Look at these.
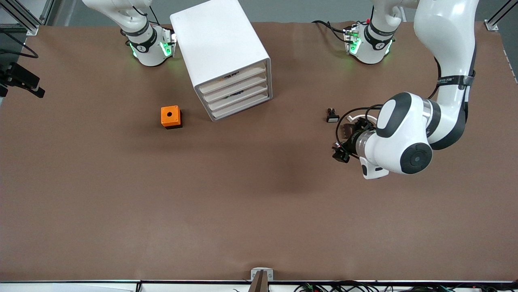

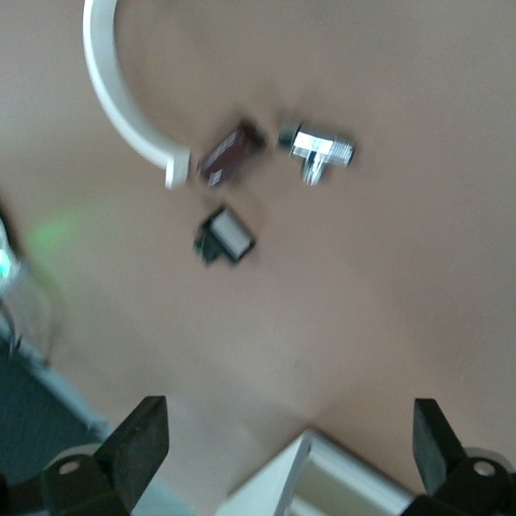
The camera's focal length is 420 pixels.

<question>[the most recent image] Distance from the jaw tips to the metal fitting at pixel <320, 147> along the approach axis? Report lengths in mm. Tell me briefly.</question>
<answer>Roughly 162 millimetres ahead of the tips.</answer>
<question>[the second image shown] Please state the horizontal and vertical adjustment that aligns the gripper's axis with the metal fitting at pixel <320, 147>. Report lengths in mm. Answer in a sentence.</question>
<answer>Move 13 millimetres right and 136 millimetres up.</answer>
